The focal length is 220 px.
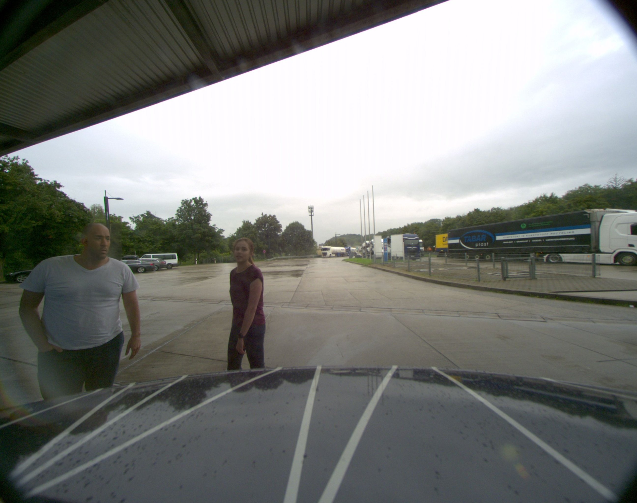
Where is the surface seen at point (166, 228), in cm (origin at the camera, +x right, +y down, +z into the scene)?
(-2917, -478, 4243)

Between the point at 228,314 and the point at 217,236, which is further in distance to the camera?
the point at 217,236

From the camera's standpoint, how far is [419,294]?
827 centimetres

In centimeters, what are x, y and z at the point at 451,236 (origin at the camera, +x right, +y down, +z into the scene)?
(1707, -232, 2906)

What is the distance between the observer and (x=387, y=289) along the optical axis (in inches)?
373

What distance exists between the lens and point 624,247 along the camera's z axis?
48.6 feet

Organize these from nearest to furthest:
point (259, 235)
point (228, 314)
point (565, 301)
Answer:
point (228, 314), point (565, 301), point (259, 235)

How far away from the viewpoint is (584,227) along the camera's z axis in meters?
16.5

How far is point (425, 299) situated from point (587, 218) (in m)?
18.9

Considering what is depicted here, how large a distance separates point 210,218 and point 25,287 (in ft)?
159

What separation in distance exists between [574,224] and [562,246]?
184cm

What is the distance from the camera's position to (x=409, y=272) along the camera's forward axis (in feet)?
44.6

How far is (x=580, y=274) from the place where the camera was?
352 inches

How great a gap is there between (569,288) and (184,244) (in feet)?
157

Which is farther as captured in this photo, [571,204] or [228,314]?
[571,204]

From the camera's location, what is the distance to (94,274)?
1.52 metres

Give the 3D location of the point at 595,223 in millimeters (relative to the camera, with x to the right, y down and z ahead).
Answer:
(19655, -2184, 15965)

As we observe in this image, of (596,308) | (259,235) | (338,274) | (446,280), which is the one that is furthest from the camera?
(259,235)

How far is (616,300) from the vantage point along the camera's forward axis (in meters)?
5.95

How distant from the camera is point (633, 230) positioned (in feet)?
47.9

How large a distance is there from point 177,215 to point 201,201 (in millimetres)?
5151

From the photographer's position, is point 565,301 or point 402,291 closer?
point 565,301

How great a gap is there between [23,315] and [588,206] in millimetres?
55080
